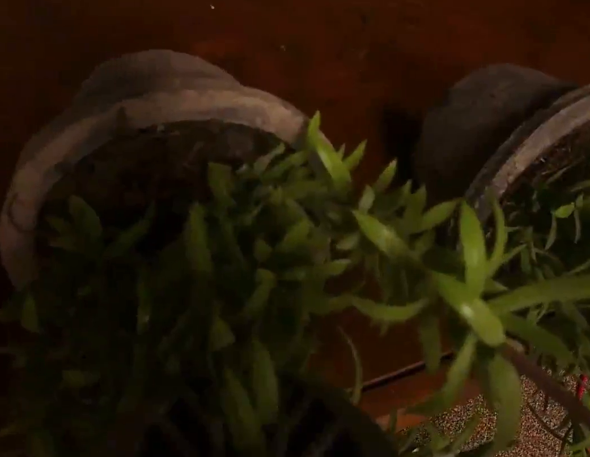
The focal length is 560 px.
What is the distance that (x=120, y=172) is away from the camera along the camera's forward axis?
12.6 centimetres

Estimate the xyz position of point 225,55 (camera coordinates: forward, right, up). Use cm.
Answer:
(26.7, -3.3, 8.5)

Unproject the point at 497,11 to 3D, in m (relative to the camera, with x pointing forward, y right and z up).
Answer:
(0.365, 0.138, 0.145)

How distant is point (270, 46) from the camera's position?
0.280 m

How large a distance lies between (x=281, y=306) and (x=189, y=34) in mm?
193

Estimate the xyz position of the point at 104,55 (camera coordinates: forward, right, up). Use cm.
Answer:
(24.4, -8.6, 8.0)

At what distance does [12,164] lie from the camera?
0.671 ft

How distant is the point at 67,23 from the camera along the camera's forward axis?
0.245 meters

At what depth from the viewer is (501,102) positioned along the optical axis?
20.3cm

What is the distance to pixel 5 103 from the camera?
216mm

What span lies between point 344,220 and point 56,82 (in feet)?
0.538

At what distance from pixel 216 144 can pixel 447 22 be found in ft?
0.863

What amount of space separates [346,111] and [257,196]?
15.6cm

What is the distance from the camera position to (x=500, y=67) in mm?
223

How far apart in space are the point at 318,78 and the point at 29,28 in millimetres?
142

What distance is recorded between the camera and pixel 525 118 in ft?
0.626

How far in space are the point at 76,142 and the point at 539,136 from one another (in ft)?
0.469

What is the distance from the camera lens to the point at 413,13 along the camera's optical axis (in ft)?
1.095
